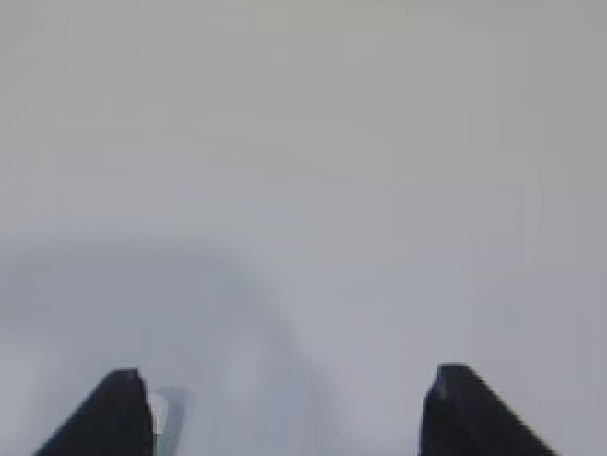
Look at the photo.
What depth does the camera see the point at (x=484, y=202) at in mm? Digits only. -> 328
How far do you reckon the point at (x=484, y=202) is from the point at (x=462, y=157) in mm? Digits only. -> 20
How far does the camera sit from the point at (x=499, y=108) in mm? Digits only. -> 347
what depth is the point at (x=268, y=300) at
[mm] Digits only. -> 308
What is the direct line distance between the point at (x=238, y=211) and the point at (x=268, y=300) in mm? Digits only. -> 36
